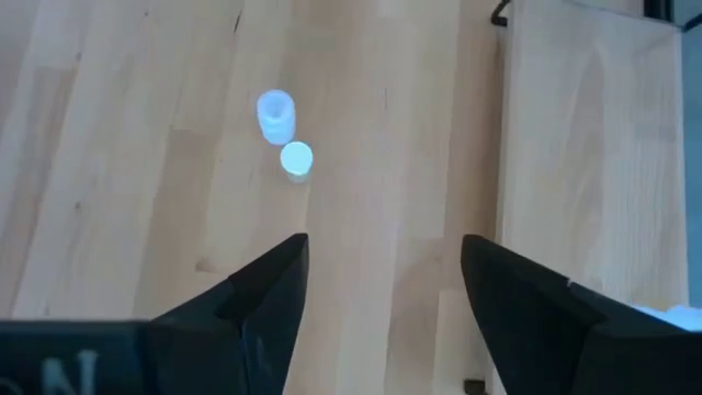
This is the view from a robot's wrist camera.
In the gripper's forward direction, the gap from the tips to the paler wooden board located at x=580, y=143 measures 25.3 cm.
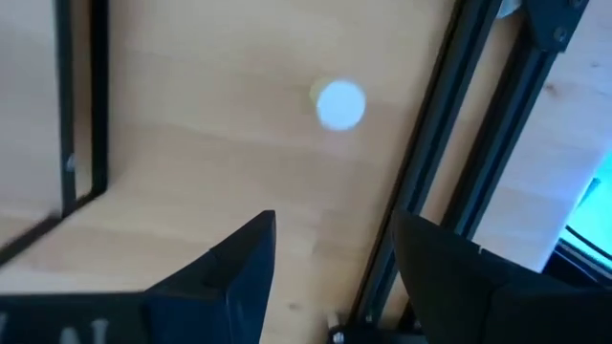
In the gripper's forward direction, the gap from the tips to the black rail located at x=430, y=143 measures 12.4 cm.
